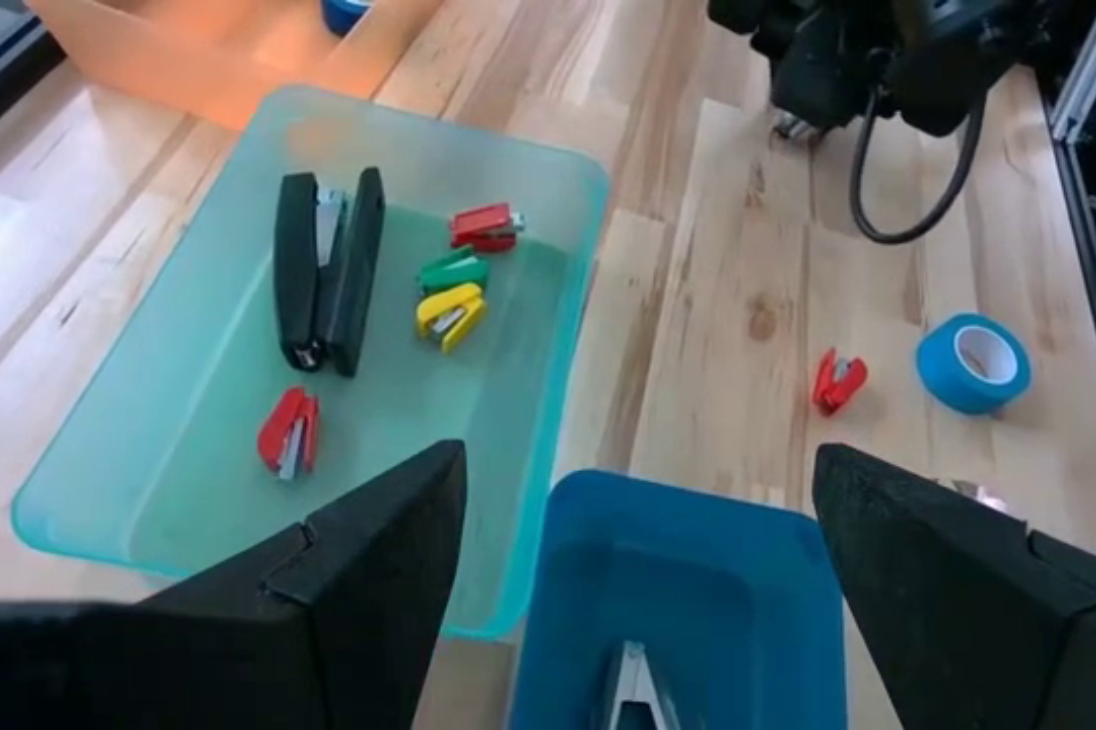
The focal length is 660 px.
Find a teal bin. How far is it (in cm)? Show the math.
Pixel: (155, 495)
Edges: (135, 311), (563, 398)
Apparent size = √((563 - 135)² + (398 - 311)²) = 437 px
Actual size ≈ 20.1 cm
Distance from the camera = focal length · actual size / apparent size = 660 · 20.1 / 437 = 30.4 cm
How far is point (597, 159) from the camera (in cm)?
46.8
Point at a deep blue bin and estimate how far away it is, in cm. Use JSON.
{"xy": [687, 570], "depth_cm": 33.3}
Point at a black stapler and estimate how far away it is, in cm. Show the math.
Pixel: (325, 242)
Edges: (274, 260), (372, 274)
Apparent size = √((372 - 274)² + (274 - 260)²) = 99 px
Actual size ≈ 5.0 cm
Distance from the camera = focal length · actual size / apparent size = 660 · 5.0 / 99 = 33.3 cm
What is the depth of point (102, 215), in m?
0.37
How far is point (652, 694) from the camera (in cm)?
28.4
